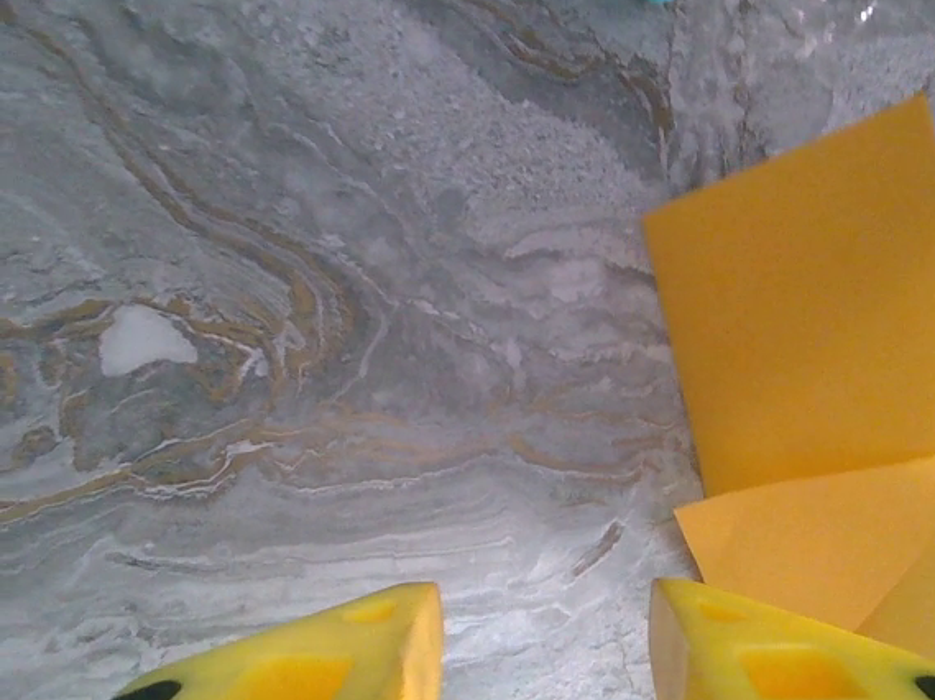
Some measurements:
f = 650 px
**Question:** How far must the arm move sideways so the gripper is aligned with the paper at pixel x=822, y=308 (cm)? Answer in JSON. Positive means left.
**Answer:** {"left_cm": -8.8}

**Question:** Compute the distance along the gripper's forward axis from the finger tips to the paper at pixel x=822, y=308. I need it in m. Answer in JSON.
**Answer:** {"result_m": 0.123}

